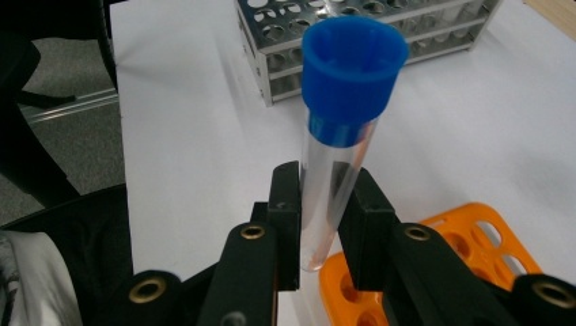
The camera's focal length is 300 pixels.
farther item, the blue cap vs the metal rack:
the metal rack
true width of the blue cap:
1.4 cm
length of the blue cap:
2.2 cm
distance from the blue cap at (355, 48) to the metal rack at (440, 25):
30.4 cm
